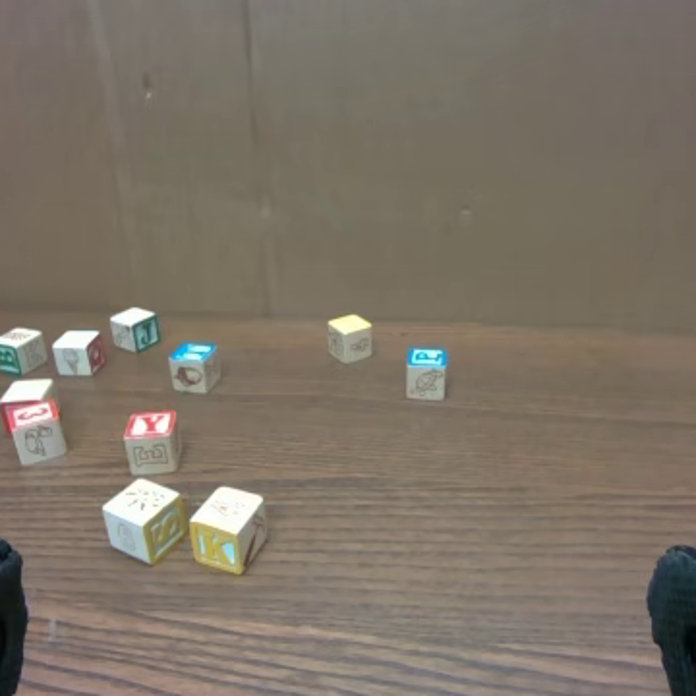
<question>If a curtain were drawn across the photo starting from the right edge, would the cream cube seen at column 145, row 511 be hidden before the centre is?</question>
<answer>No</answer>
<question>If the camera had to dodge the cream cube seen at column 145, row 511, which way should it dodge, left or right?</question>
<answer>Right</answer>
